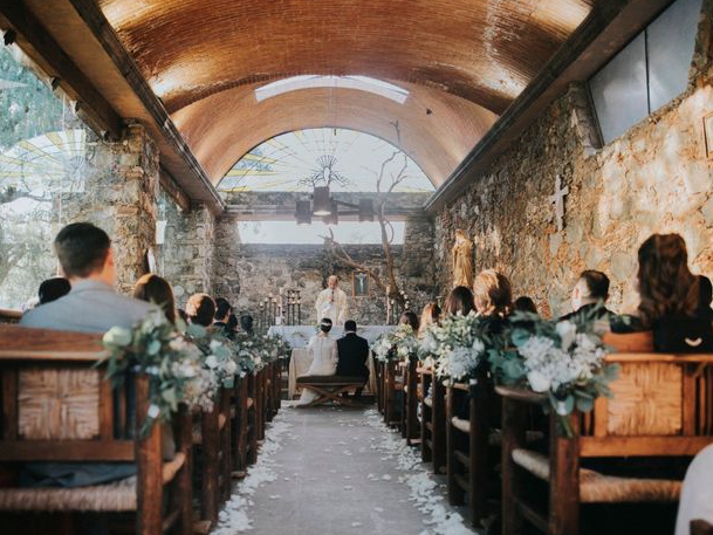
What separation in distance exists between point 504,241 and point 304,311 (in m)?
7.36

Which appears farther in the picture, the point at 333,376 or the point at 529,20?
the point at 333,376

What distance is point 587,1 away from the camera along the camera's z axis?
6374 mm

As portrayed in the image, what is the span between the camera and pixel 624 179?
21.7 ft

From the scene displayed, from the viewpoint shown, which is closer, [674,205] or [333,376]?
[674,205]

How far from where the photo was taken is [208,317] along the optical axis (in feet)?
16.5

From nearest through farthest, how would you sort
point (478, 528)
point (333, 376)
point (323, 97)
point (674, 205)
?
1. point (478, 528)
2. point (674, 205)
3. point (333, 376)
4. point (323, 97)

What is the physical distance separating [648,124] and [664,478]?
4239 millimetres

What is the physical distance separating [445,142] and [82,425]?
12.1 meters

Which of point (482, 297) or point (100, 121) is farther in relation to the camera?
point (100, 121)

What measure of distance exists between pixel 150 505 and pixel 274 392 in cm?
648

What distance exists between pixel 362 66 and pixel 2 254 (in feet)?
18.3

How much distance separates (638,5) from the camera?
576 cm

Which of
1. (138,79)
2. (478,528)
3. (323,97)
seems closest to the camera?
(478,528)

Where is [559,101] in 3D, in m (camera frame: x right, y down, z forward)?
(2.37, -1.94, 8.05)

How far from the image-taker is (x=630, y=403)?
105 inches

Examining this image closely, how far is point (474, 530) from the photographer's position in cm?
378

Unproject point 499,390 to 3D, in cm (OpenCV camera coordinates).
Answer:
(67, 58, 324)

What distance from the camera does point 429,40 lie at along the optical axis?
8294 millimetres

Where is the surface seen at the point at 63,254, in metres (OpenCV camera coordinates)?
(-1.18, -0.05, 2.76)

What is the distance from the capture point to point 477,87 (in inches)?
373

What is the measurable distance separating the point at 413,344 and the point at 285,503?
2314 mm

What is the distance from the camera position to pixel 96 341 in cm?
241
